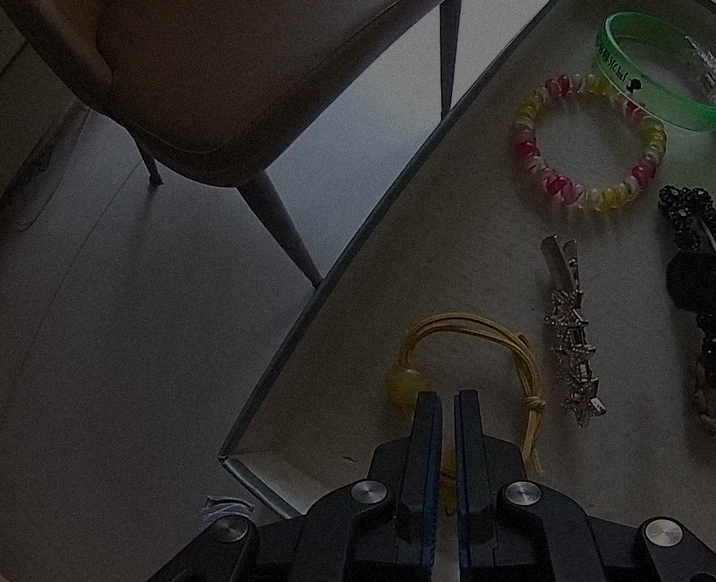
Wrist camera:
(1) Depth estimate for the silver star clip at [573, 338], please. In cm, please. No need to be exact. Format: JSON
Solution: {"value_cm": 13}
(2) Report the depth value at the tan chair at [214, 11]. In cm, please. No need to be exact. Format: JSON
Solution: {"value_cm": 39}
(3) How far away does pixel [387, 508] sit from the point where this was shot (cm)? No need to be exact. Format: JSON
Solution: {"value_cm": 8}
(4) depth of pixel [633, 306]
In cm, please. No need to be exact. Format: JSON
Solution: {"value_cm": 14}
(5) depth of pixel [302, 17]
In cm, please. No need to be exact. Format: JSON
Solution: {"value_cm": 37}
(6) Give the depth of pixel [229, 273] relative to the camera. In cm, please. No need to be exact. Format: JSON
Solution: {"value_cm": 79}
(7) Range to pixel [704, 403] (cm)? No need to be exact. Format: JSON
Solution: {"value_cm": 12}
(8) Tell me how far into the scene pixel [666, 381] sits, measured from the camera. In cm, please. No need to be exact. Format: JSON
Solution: {"value_cm": 13}
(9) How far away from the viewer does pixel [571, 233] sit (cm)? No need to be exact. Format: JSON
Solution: {"value_cm": 15}
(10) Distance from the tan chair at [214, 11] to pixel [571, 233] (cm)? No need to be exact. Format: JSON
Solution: {"value_cm": 44}
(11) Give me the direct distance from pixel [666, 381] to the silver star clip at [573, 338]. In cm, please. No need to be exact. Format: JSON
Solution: {"value_cm": 4}
